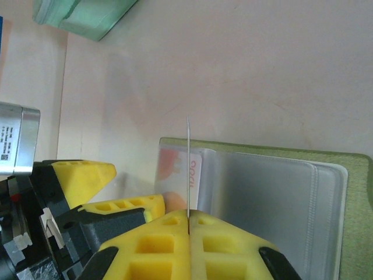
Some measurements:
Out of point (365, 138) and the held card seen at (189, 163), which is closer in?

point (365, 138)

Please estimate how far the held card seen at (189, 163) lies from point (106, 67). I need it in centimetres.

25.2

Work out how far point (60, 256) is from the camera's viewpoint. I need it in centimetres.

13.2

From point (235, 159), how far is point (355, 246)? I need it in centimetres.

7.1

whats closer to the camera point (131, 126) or point (355, 246)

point (355, 246)

Compared with point (106, 67), is point (19, 116) farther from the camera?

no

Find the depth of point (235, 159). I need it in centimetres.

14.4

need distance point (365, 138) to point (131, 126)
I need it in centimetres.

21.9

